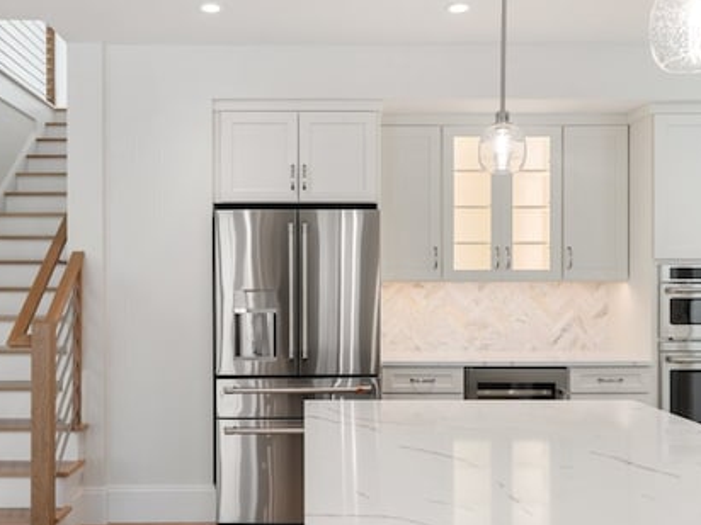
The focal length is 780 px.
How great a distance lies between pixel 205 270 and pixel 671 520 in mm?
3402

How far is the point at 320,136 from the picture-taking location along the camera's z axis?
4465 millimetres

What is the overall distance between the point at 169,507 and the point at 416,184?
243 cm

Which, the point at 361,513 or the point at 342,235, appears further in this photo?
the point at 342,235

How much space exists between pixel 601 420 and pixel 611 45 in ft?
9.69

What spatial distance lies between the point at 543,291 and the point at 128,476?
287cm

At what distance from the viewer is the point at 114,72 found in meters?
4.39

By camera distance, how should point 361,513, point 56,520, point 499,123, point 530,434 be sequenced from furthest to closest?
point 56,520, point 499,123, point 530,434, point 361,513

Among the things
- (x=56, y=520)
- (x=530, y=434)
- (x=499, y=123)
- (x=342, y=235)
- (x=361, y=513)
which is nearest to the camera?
(x=361, y=513)

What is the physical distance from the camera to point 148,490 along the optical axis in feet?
14.2

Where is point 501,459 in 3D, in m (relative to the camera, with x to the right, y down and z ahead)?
(0.35, 0.45, 1.80)

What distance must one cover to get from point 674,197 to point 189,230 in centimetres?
281

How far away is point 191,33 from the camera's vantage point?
4240 mm

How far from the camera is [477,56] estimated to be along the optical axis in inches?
181

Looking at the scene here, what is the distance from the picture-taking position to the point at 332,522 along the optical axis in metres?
1.32

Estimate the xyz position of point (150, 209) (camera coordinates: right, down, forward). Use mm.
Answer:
(-1142, -301, 4394)

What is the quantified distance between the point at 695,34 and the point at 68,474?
3466mm

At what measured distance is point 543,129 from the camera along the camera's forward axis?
4.94 meters

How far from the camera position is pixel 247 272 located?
422cm

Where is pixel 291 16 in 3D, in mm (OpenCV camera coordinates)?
(-302, -1254, 4004)

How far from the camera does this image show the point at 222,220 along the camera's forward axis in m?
4.23

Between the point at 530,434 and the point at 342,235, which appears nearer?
the point at 530,434

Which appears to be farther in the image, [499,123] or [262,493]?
[262,493]
